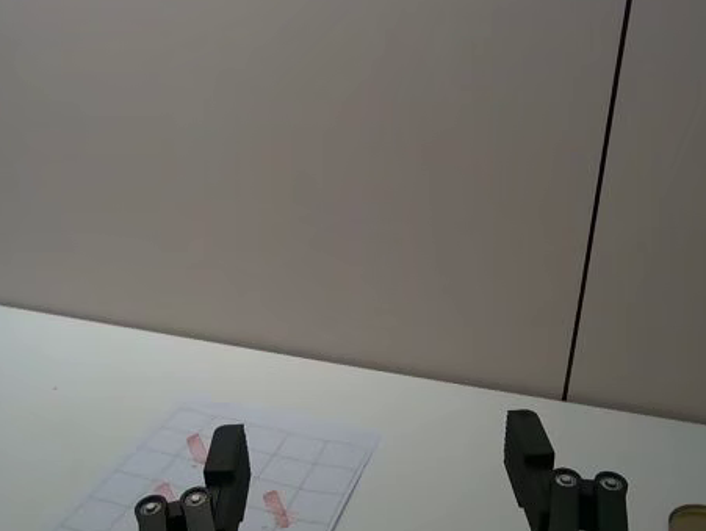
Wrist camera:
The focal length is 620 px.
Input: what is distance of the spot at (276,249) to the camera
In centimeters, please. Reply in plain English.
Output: The camera is separated from the spot at (276,249) by 63.2 cm.
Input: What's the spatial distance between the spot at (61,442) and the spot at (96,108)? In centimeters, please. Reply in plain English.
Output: The direct distance between the spot at (61,442) and the spot at (96,108) works out to 33.2 cm.
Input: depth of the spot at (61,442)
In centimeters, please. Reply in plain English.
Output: From where the picture was taken, the spot at (61,442) is about 54.0 cm away.
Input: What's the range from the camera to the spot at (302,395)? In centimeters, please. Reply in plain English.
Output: The distance between the lens and the spot at (302,395) is 60.1 cm.
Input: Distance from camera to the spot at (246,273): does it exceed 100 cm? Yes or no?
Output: no
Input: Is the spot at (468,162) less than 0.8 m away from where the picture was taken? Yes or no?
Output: yes
